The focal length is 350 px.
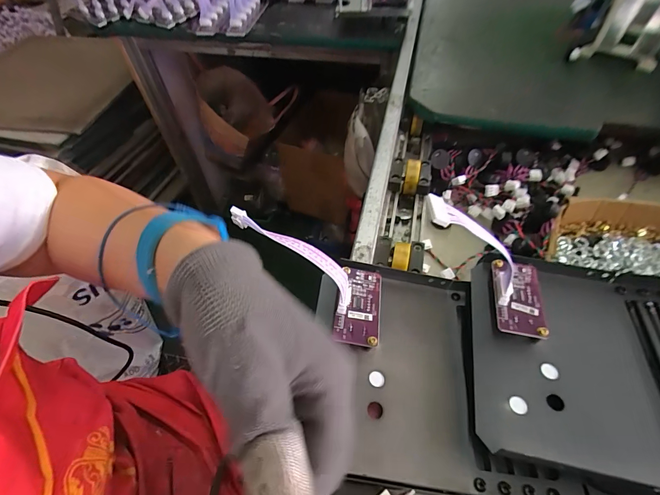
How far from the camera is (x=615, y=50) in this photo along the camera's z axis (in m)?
0.558

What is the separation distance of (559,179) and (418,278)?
313 millimetres

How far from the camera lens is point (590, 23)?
54.2cm

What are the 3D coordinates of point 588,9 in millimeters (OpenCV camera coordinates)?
(393, -363, 529)

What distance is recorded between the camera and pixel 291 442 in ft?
0.411

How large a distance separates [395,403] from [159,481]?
20.0 centimetres

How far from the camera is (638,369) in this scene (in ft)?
0.785

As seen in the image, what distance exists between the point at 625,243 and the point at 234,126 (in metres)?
1.067

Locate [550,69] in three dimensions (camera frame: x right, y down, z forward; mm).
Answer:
(364, -294, 575)

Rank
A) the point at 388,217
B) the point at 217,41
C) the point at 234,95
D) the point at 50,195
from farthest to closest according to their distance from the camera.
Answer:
the point at 234,95 → the point at 217,41 → the point at 388,217 → the point at 50,195

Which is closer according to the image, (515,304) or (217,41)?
(515,304)

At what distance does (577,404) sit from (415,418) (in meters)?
0.104

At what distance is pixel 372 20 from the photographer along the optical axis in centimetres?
66.7

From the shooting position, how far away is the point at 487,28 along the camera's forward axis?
27.23 inches

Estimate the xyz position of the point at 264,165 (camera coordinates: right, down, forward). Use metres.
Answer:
(-0.228, -0.282, 1.204)

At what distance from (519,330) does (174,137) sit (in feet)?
3.609

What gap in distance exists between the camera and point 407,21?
652mm

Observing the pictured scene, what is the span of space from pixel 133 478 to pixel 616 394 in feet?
1.129

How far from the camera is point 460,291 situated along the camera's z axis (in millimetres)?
301

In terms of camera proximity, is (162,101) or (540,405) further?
(162,101)

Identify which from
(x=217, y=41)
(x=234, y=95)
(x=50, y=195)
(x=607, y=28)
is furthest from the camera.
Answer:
(x=234, y=95)

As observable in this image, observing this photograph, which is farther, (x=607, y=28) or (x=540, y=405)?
(x=607, y=28)

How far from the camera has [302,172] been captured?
44.88 inches
